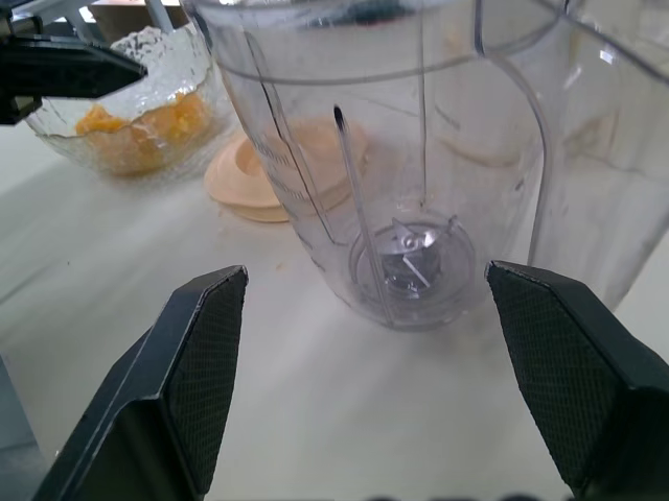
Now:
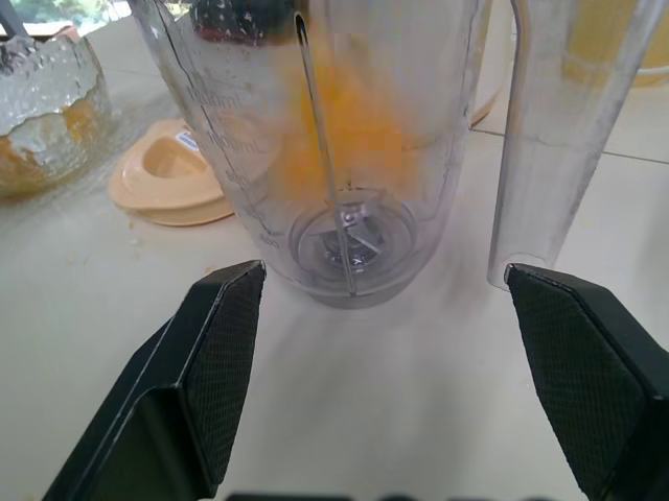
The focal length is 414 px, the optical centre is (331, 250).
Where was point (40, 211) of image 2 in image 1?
[149, 190]
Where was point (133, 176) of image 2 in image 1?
[225, 170]
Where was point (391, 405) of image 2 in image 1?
[416, 440]
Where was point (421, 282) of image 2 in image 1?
[474, 320]
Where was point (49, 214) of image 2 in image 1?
[156, 194]
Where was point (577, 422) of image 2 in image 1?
on the gripper
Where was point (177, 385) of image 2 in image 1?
on the gripper
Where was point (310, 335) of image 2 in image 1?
[356, 354]
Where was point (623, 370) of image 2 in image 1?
on the gripper
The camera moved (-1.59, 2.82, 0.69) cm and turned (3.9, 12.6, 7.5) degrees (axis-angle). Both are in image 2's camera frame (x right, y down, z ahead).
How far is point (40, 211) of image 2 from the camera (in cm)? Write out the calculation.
Match in image 1: (149, 190)
Lens distortion: small
With the camera's turn undone = (149, 190) rotated by (-3.9, -12.6, -7.5) degrees = (23, 246)
Disparity in y = 246 - 211 = 35 px
Pixels from centre = 246 - 250 = -4 px
Depth = (focal length × move down - pixels from centre × move ahead) / disparity = (414 × 2.82 - (-4) × 0.69) / 35 = (1167.48 - (-2.76)) / 35 = 1170.24 / 35 = 33.4 cm
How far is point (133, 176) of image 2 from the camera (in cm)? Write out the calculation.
Match in image 1: (225, 170)
Lens distortion: small
With the camera's turn undone = (225, 170) rotated by (-3.9, -12.6, -7.5) degrees = (114, 215)
Disparity in y = 215 - 176 = 39 px
Pixels from centre = 215 - 250 = -35 px
Depth = (focal length × move down - pixels from centre × move ahead) / disparity = (414 × 2.82 - (-35) × 0.69) / 39 = (1167.48 - (-24.15)) / 39 = 1191.63 / 39 = 30.6 cm
